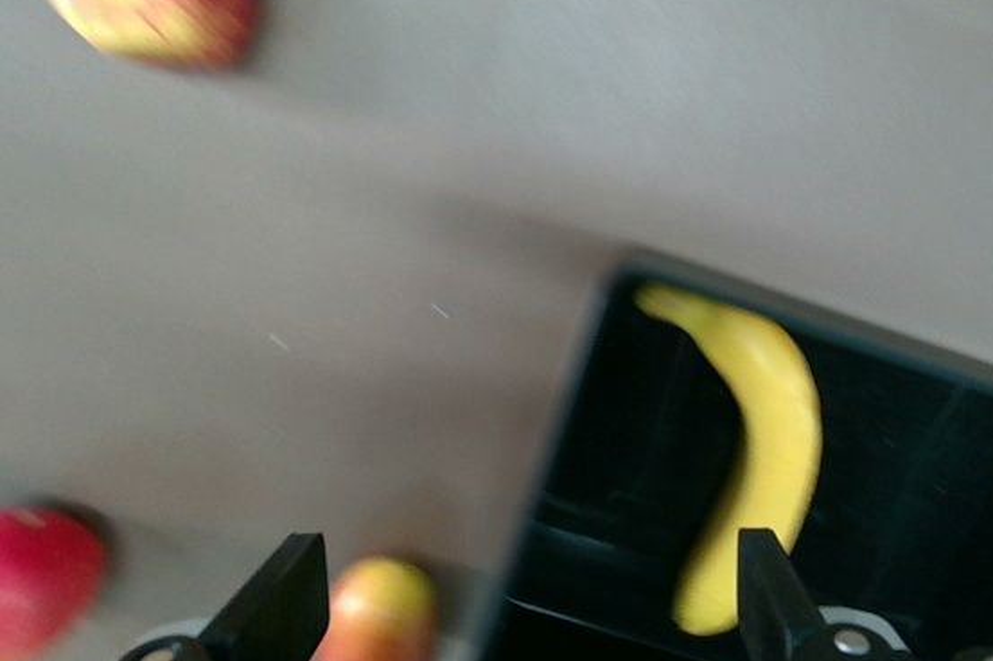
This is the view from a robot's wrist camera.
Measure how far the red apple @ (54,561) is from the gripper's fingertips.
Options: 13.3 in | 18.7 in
13.3 in

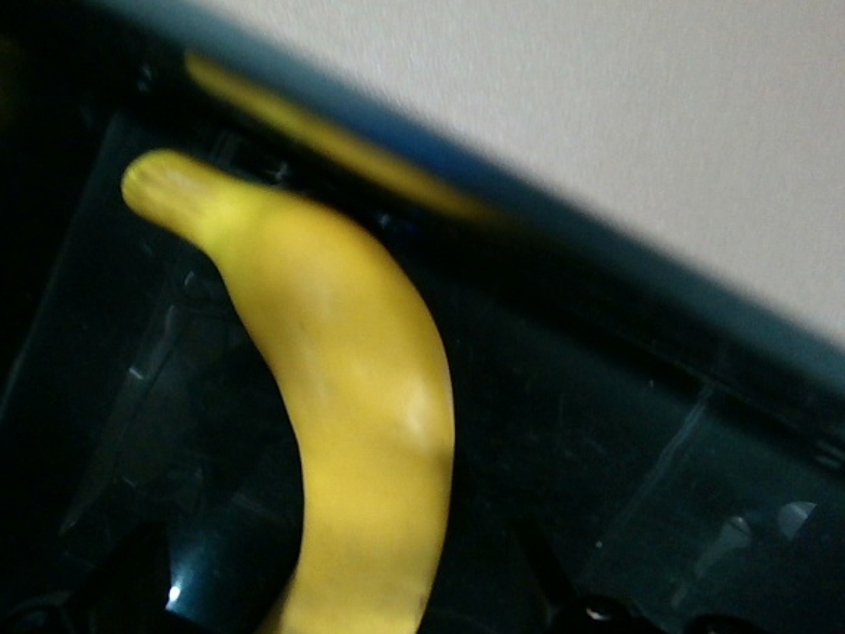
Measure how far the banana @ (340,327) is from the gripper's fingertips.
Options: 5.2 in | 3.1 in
3.1 in

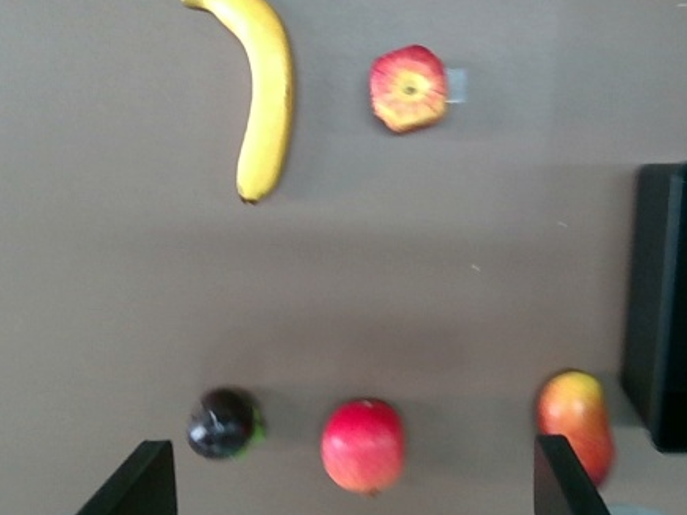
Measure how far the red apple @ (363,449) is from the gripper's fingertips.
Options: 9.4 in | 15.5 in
15.5 in

